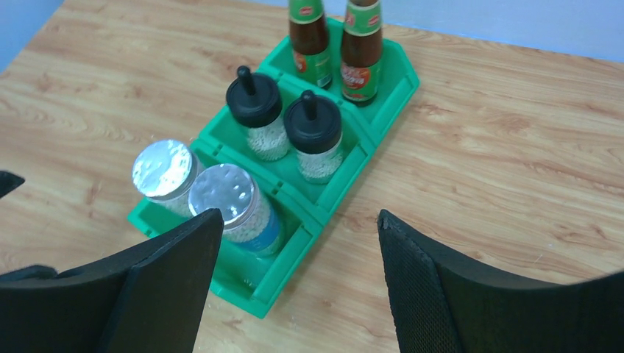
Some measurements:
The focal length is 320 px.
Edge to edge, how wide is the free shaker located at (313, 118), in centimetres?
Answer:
Somewhere near 5.5cm.
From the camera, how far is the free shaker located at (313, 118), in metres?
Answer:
0.325m.
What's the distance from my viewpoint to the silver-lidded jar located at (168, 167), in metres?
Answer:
Somewhere near 0.280m.
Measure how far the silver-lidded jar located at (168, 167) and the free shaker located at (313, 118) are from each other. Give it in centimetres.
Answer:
roughly 14.6cm
